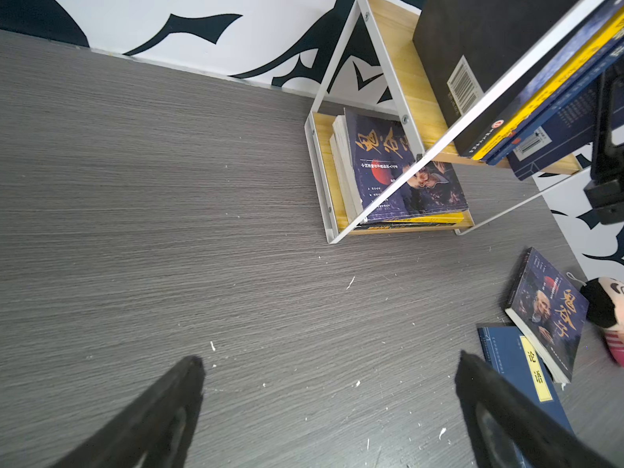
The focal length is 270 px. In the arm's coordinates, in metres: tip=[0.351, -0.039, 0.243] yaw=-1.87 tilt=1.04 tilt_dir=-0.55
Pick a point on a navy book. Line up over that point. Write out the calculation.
Navy book: pixel (430, 194)
Going straight down, the gripper lands at: (240, 381)
Error right in the picture ≈ 0.231 m
Error up in the picture ≈ 0.229 m
Picture right, in the arm's axes = (cos(yaw), sin(yaw)) = (cos(-1.87), sin(-1.87)) = (-0.295, -0.956)
Picture up, in the arm's axes = (-sin(yaw), cos(yaw)) = (0.956, -0.295)
Move = error right · picture right + error up · picture up = 0.231 · (-0.295, -0.956) + 0.229 · (0.956, -0.295) = (0.151, -0.288) m
Goal = tip + move = (0.351, -0.039) + (0.151, -0.288) = (0.502, -0.327) m
Length of the move = √(0.151² + (-0.288)²) = 0.325 m
Lined up before the move (within 0.02 m)? 0.325 ≥ 0.02, so no
